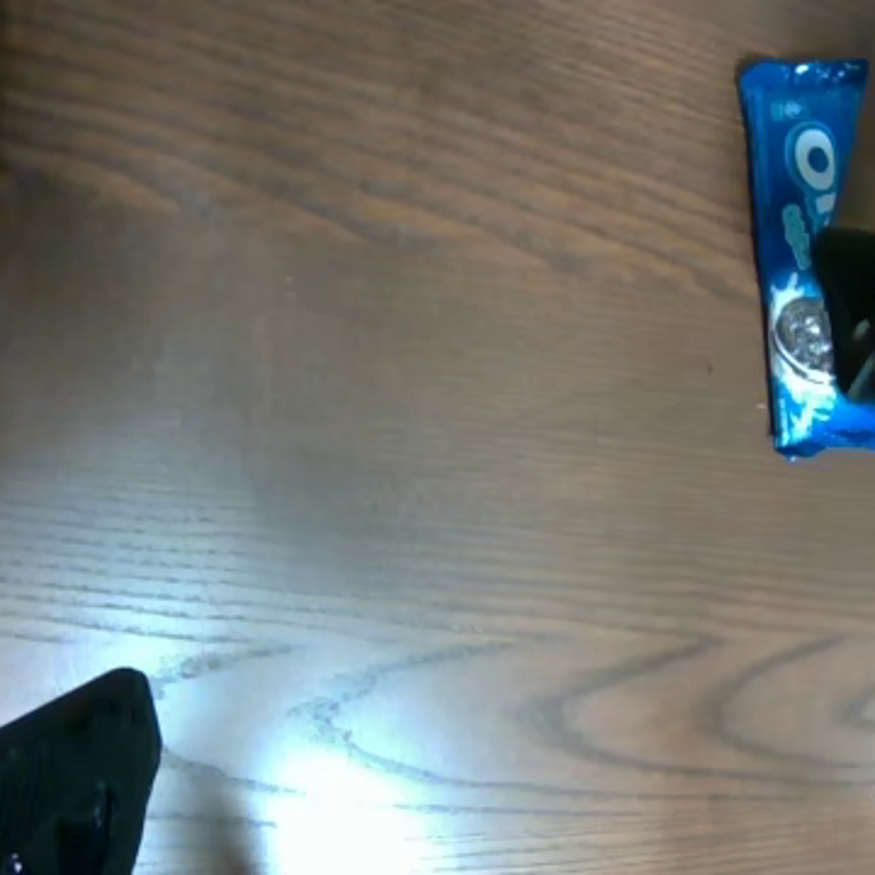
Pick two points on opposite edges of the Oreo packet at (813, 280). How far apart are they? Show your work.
Real size ≈ 19.5 cm
Endpoints: (802, 64), (822, 448)
Size in pixels = √((822 - 802)² + (448 - 64)²) = 385 px
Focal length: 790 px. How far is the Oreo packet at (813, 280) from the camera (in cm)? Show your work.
Distance from the camera = focal length × real size / size in pixels = 790 × 19.5 / 385 = 40.0 cm
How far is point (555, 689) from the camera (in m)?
0.40
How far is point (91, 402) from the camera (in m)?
0.32
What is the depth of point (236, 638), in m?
0.34
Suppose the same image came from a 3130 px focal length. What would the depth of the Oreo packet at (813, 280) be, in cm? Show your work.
Distance from the camera = focal length × real size / size in pixels = 3130 × 19.5 / 385 = 158.5 cm
